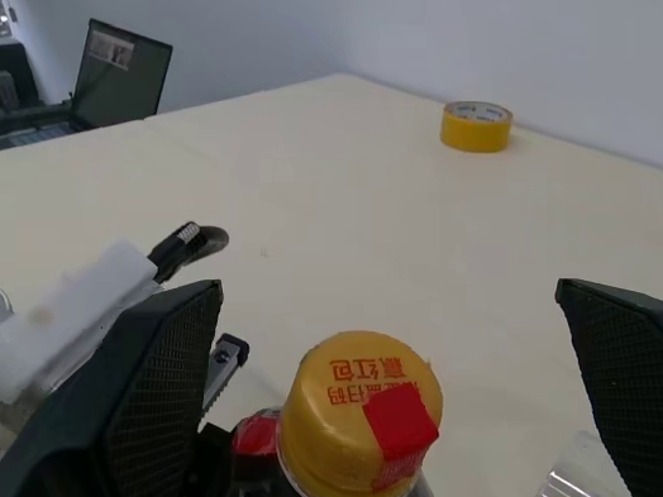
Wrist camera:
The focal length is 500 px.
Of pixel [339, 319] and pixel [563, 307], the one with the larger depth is pixel [339, 319].
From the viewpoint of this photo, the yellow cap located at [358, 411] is 3 inches away.
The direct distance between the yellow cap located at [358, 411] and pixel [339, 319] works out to 11 inches.
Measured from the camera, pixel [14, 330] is 4 inches away.
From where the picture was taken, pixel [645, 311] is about 3 inches away.
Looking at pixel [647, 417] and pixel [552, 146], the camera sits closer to pixel [647, 417].
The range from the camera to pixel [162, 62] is 35 inches.
